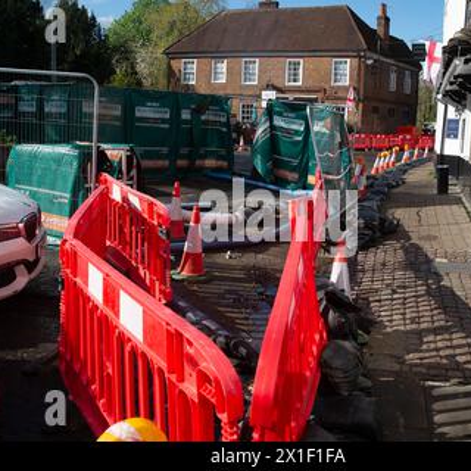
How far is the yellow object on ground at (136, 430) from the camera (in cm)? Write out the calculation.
Edges: (96, 439), (167, 439)
Real span ≈ 22.1 cm
Span in pixels = 167 - 96 = 71 px
Focal length ≈ 650 px
Distance from the camera = focal length × real span / span in pixels = 650 × 22.1 / 71 = 202.3 cm
